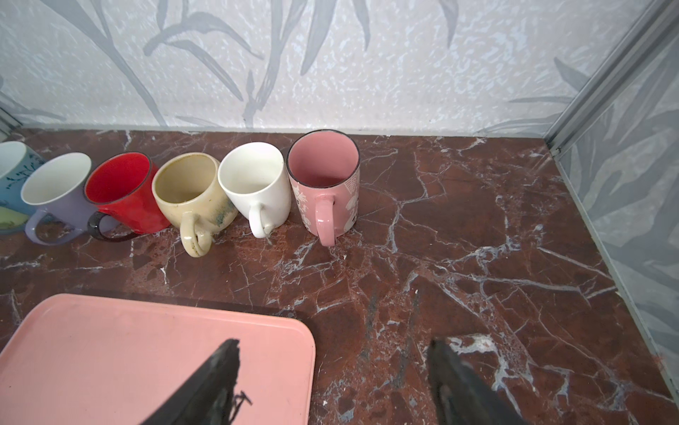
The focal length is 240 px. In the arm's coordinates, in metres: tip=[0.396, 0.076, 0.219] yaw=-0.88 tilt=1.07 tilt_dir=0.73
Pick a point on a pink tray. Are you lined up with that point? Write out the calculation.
Pink tray: at (97, 357)
Where the gripper would land if lowered straight down: (345, 376)
Error right in the picture ≈ -0.300 m
Error up in the picture ≈ 0.014 m
Picture right, in the arm's axes = (cos(yaw), sin(yaw)) = (cos(-0.88), sin(-0.88)) = (0.637, -0.771)
Picture up, in the arm's axes = (-sin(yaw), cos(yaw)) = (0.771, 0.637)
Move = error right * picture right + error up * picture up = -0.300 * (0.637, -0.771) + 0.014 * (0.771, 0.637) = (-0.180, 0.240) m
Target = tip + move = (0.396, 0.076) + (-0.180, 0.240) = (0.216, 0.316) m
Distance to move = sqrt((-0.180)^2 + 0.240^2) = 0.300 m
Lined up (within 0.02 m)? 0.300 >= 0.02, so no
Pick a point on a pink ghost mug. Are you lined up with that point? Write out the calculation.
Pink ghost mug: at (324, 158)
Where the gripper would land if lowered straight down: (345, 376)
Error right in the picture ≈ -0.022 m
Error up in the picture ≈ 0.229 m
Picture right, in the arm's axes = (cos(yaw), sin(yaw)) = (cos(-0.88), sin(-0.88)) = (0.637, -0.771)
Picture up, in the arm's axes = (-sin(yaw), cos(yaw)) = (0.771, 0.637)
Move = error right * picture right + error up * picture up = -0.022 * (0.637, -0.771) + 0.229 * (0.771, 0.637) = (0.163, 0.163) m
Target = tip + move = (0.396, 0.076) + (0.163, 0.163) = (0.559, 0.239) m
Distance to move = sqrt(0.163^2 + 0.163^2) = 0.231 m
Lined up (within 0.02 m)? 0.231 >= 0.02, so no
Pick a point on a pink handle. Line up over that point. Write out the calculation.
Pink handle: at (324, 199)
Where the gripper would land if lowered straight down: (345, 376)
Error right in the picture ≈ -0.017 m
Error up in the picture ≈ 0.145 m
Picture right, in the arm's axes = (cos(yaw), sin(yaw)) = (cos(-0.88), sin(-0.88)) = (0.637, -0.771)
Picture up, in the arm's axes = (-sin(yaw), cos(yaw)) = (0.771, 0.637)
Move = error right * picture right + error up * picture up = -0.017 * (0.637, -0.771) + 0.145 * (0.771, 0.637) = (0.101, 0.105) m
Target = tip + move = (0.396, 0.076) + (0.101, 0.105) = (0.497, 0.181) m
Distance to move = sqrt(0.101^2 + 0.105^2) = 0.146 m
Lined up already (within 0.02 m)? 0.146 >= 0.02, so no
